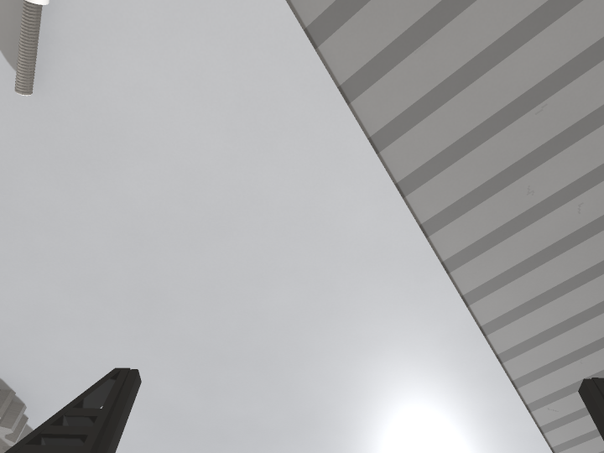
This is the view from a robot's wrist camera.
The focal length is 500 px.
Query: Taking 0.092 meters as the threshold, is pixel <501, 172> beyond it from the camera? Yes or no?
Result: yes
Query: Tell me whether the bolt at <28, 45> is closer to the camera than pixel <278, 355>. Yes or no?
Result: yes
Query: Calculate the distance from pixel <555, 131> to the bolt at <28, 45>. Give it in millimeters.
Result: ~165 millimeters
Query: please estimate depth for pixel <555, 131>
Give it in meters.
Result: I'd estimate 0.17 meters.
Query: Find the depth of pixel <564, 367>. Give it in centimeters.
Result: I'd estimate 23 centimeters.
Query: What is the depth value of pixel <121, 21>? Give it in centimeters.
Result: Approximately 15 centimeters.
